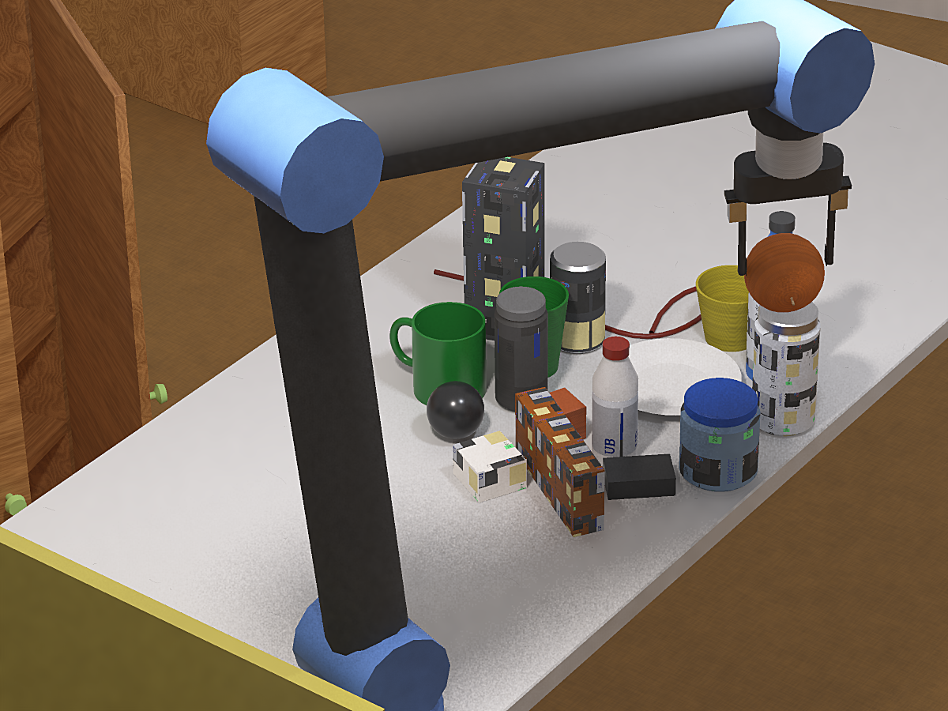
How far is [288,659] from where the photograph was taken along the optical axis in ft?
10.775

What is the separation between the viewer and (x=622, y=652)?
446.9cm

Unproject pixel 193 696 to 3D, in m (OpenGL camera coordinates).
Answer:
(-0.280, -0.339, -3.135)

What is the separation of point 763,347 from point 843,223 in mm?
501

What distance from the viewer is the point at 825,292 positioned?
3.872 metres

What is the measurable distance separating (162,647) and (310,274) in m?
0.510

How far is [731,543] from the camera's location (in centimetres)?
468.2

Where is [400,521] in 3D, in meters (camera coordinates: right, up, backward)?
(-0.081, -0.184, -3.485)

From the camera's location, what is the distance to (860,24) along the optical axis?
6.075 metres

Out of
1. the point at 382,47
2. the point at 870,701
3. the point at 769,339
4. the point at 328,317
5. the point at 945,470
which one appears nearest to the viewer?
the point at 328,317

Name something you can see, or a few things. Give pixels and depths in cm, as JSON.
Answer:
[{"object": "jar", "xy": [786, 369], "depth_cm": 355.6}, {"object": "ball", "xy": [455, 410], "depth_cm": 357.4}]

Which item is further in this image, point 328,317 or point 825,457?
point 825,457

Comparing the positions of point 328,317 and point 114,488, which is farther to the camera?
point 114,488

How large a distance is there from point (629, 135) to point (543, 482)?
82.8cm

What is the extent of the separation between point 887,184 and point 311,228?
1.505 metres

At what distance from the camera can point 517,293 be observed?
361.5 cm

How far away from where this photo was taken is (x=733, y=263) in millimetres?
3932

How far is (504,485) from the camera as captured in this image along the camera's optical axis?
11.536 ft
